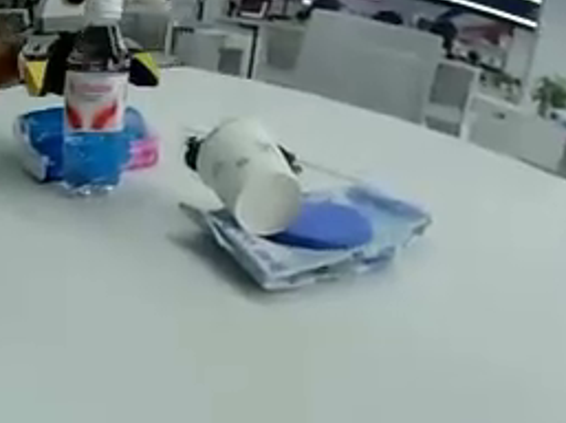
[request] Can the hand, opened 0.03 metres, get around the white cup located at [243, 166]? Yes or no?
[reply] no
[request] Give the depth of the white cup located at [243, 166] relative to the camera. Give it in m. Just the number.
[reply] 0.336
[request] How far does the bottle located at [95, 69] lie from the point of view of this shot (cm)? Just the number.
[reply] 37.3
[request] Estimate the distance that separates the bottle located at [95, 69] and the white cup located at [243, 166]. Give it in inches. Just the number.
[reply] 6.5
